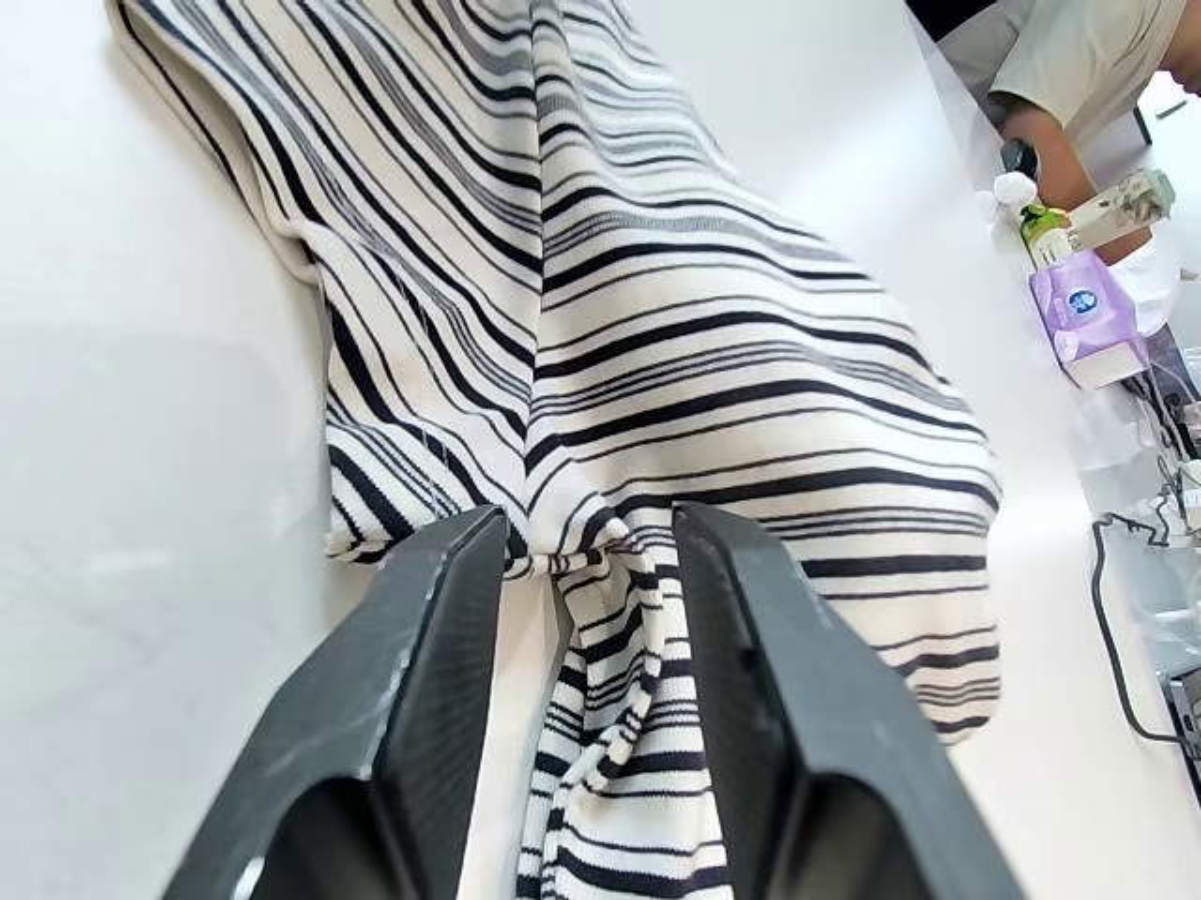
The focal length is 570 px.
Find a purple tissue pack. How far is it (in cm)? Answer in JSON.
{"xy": [1085, 310], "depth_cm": 61.0}
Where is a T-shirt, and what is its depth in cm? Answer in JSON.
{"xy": [1078, 57], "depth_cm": 88.4}
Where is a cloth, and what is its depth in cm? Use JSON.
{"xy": [586, 336], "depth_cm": 15.1}
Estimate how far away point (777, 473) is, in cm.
13.0
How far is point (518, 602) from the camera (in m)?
0.137
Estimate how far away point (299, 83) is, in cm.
14.1
